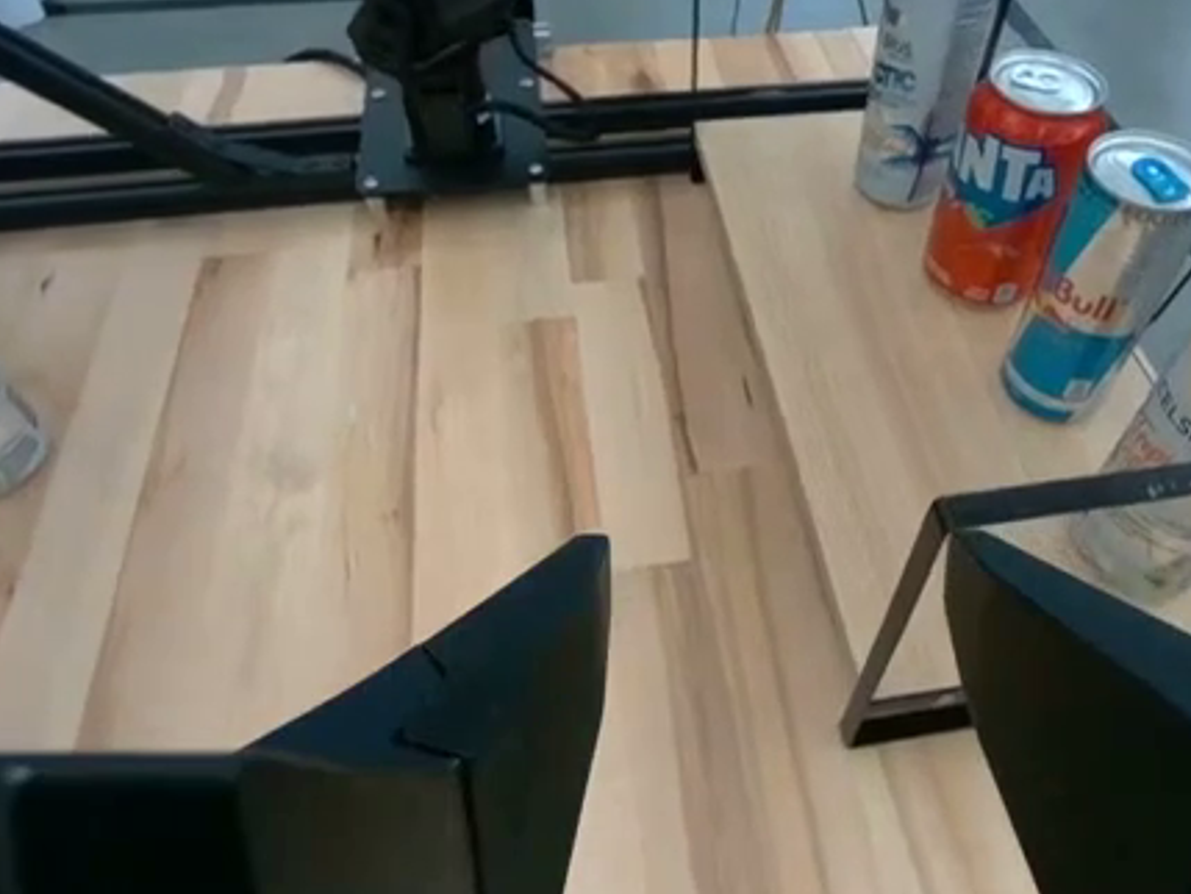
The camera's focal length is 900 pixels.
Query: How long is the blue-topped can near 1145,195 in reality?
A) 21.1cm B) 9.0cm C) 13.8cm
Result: C
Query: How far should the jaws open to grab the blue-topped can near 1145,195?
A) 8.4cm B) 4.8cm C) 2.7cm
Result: B
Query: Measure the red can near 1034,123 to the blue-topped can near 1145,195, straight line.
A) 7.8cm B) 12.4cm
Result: A
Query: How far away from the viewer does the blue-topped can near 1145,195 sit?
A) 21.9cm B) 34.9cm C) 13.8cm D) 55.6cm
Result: B
